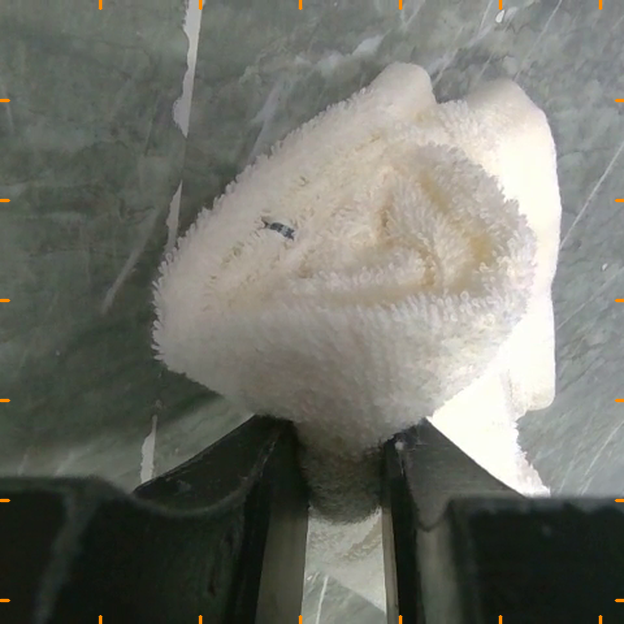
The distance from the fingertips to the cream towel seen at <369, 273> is 48 mm.
